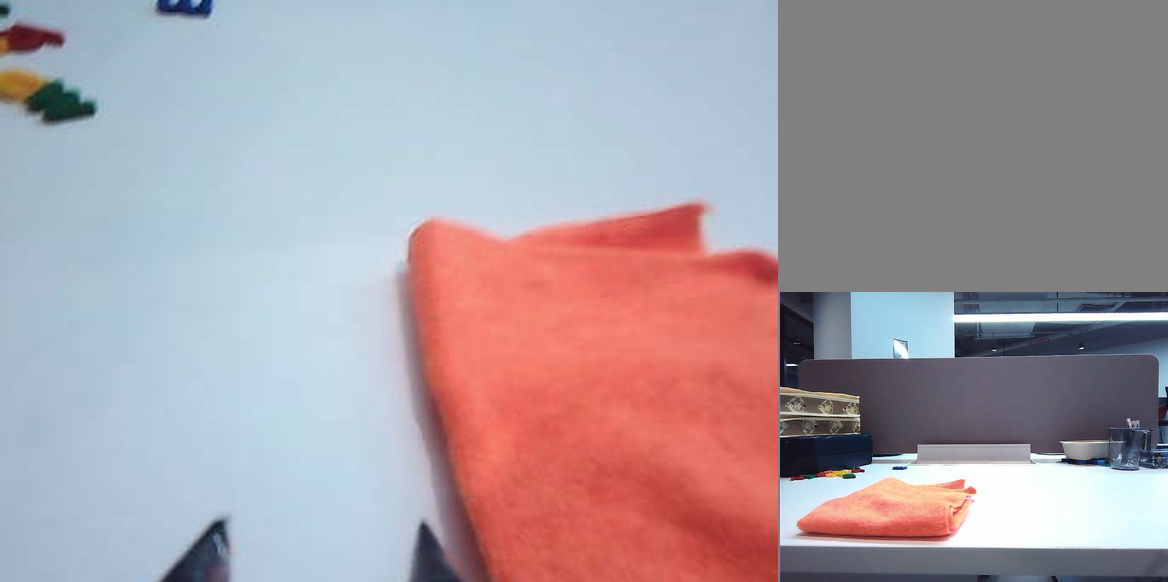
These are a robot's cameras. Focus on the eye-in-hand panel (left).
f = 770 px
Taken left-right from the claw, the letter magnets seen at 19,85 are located 185 mm to the left.
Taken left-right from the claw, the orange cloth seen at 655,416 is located 88 mm to the right.
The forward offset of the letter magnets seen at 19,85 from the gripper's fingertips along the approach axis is 318 mm.
